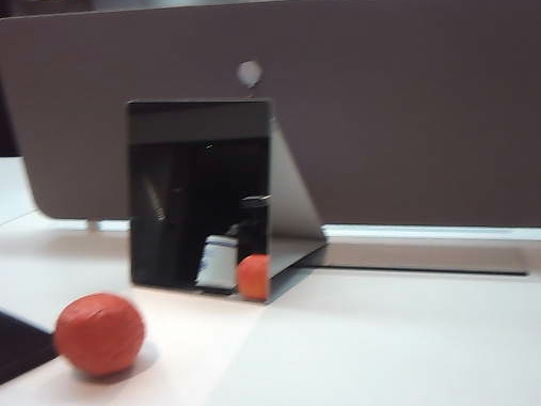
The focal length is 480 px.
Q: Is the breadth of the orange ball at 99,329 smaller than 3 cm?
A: Nope
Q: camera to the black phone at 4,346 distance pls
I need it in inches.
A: Depth: 18.7 in.
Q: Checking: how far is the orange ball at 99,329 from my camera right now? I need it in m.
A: 0.413 m or so.
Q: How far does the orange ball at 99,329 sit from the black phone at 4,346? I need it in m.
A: I get 0.139 m.
